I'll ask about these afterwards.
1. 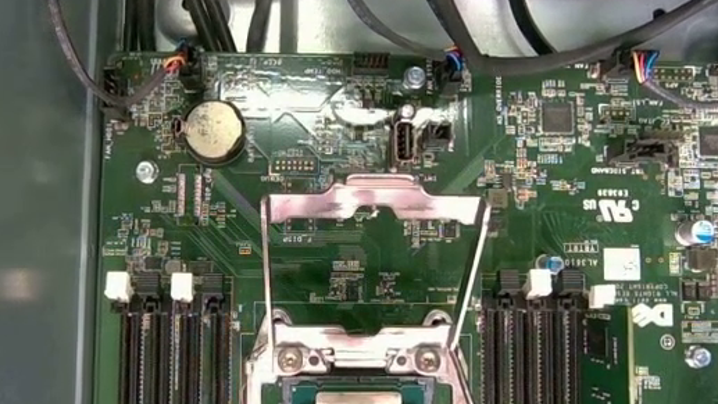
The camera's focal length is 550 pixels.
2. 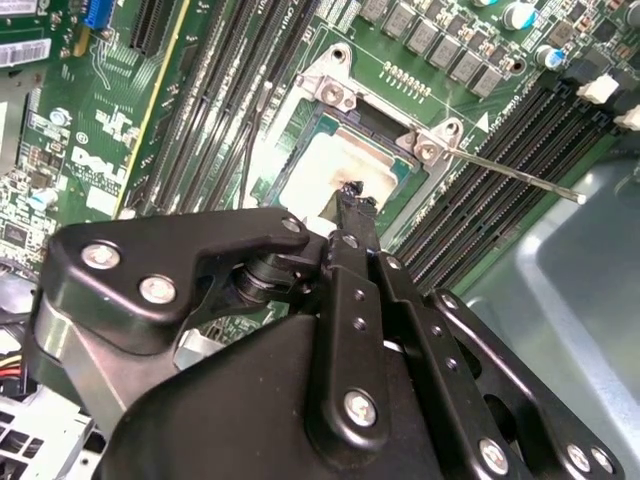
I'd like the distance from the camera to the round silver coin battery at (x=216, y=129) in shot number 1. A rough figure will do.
19 centimeters.
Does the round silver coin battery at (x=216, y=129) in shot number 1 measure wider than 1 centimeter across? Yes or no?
Yes.
